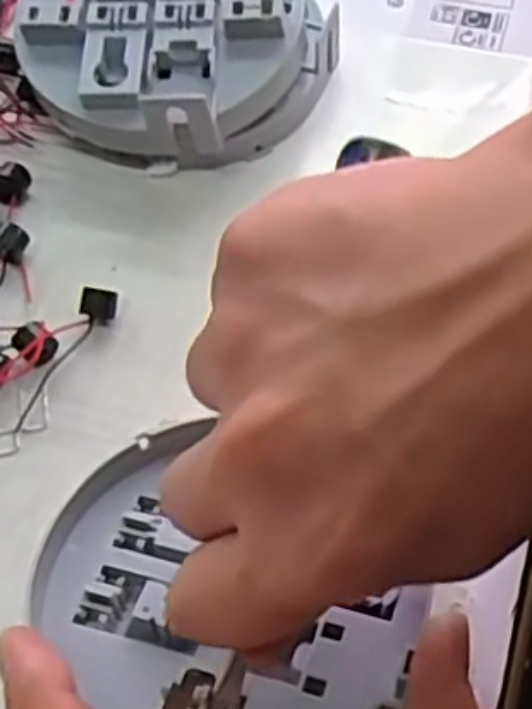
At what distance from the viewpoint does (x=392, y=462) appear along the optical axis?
0.583 feet

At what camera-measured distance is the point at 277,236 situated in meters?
0.194

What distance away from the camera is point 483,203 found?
0.186 metres

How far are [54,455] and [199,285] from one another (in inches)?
3.01

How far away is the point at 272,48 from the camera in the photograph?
0.343 meters

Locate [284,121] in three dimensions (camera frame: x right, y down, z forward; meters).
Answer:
(0.007, -0.086, 0.362)

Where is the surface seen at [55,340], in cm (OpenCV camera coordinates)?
(-6.8, -0.4, 32.3)

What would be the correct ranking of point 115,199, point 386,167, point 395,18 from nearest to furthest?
point 386,167, point 115,199, point 395,18

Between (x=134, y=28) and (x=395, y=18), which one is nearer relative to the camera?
(x=134, y=28)

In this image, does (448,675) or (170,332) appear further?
(170,332)

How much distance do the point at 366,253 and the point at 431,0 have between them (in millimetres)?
251

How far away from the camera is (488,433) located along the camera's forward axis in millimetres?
178

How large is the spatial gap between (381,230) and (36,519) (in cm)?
16.2

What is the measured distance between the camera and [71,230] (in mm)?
352

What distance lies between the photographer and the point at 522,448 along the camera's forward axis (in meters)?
0.180

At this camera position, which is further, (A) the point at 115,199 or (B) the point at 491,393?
(A) the point at 115,199

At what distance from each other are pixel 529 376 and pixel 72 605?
147 mm

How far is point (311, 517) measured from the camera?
17.9cm

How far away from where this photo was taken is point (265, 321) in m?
0.190

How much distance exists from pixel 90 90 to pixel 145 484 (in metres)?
0.140

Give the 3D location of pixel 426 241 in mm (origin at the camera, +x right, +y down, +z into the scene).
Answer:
(31, -22, 185)

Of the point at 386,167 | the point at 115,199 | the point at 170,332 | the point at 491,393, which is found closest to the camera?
the point at 491,393

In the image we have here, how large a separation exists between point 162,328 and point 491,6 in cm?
19.6
